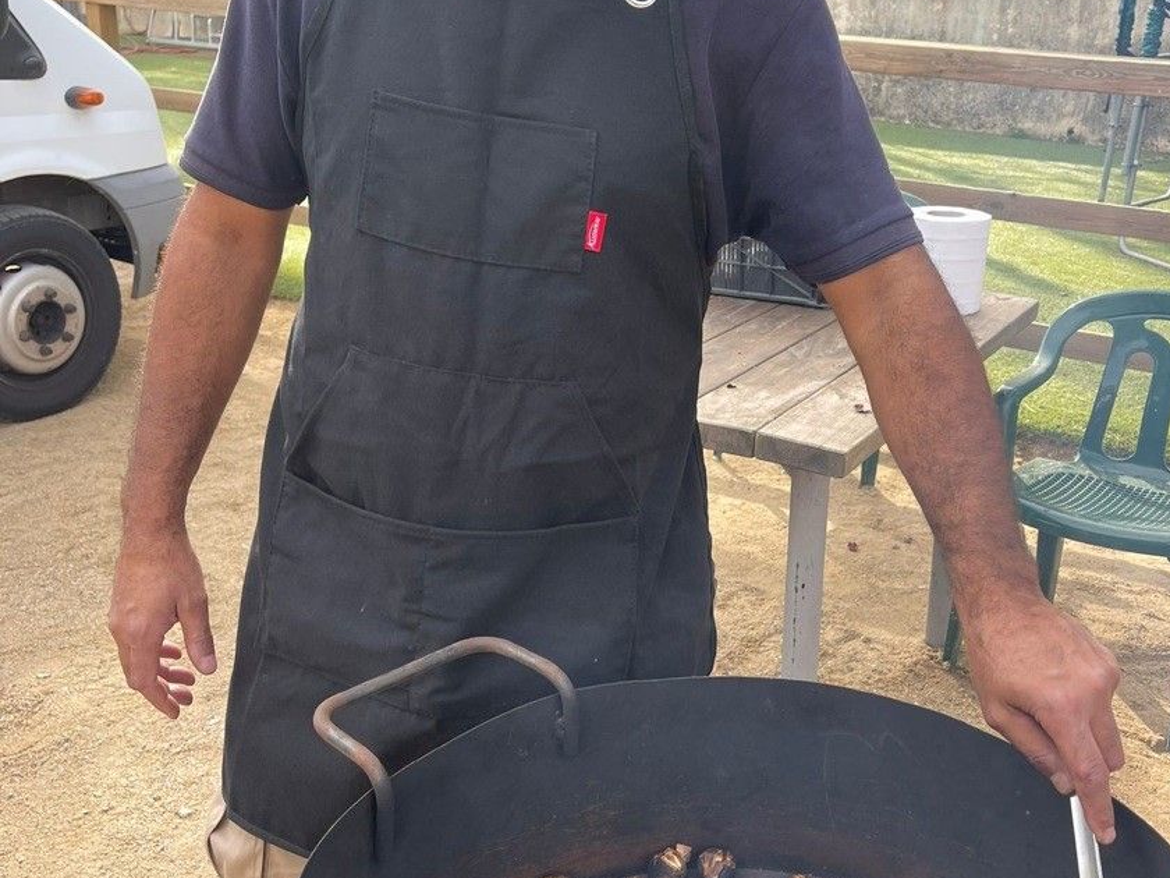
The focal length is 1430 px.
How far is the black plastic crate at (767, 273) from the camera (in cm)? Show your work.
Edges: (710, 286), (820, 301)
Real size: about 33.6 cm
Apparent size = sqrt((820 - 710)^2 + (301 - 286)^2) = 111 px
Distance = focal length * real size / apparent size = 1430 * 33.6 / 111 = 432.9 cm
